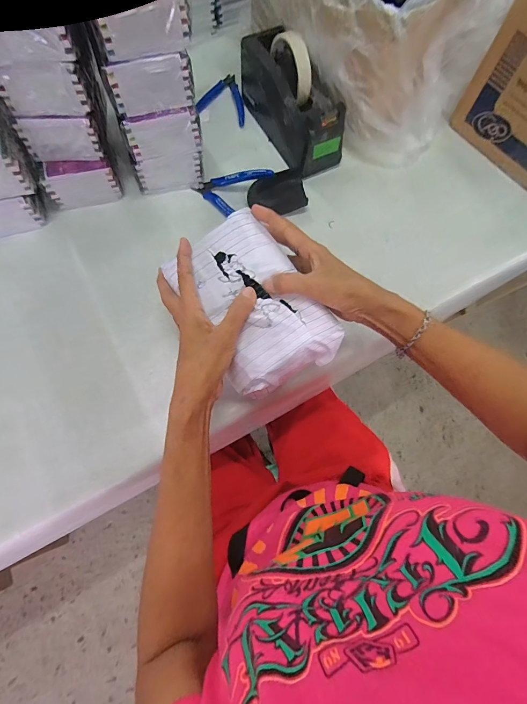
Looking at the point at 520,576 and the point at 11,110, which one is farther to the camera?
the point at 11,110

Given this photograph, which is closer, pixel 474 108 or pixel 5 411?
pixel 5 411

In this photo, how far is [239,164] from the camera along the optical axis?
530 mm

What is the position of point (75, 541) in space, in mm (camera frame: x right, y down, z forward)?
(-556, 561, 1019)

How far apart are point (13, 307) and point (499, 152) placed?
731 mm

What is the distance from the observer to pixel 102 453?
1.302ft

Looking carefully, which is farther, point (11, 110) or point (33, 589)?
point (33, 589)

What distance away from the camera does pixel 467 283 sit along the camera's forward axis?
482mm

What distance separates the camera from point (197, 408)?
1.021 feet

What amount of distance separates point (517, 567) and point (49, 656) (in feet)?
4.088

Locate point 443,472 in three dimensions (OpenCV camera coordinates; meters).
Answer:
(0.603, 0.403, 1.155)

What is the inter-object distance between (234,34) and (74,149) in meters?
0.390

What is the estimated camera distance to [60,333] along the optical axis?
43.6cm

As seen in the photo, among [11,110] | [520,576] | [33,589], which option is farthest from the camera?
[33,589]

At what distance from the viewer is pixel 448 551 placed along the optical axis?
9.07 inches

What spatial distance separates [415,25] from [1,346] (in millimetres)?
640

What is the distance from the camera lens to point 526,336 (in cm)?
129.8

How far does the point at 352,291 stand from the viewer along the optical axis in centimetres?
33.9

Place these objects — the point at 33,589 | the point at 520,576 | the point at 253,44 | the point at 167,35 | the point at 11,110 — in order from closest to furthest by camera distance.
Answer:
the point at 520,576 → the point at 167,35 → the point at 11,110 → the point at 253,44 → the point at 33,589

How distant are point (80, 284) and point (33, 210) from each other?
0.400ft

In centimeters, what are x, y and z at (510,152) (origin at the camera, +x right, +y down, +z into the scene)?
(36.9, -29.8, 51.5)

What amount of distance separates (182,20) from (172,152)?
0.134 meters

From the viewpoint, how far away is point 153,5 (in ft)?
1.089
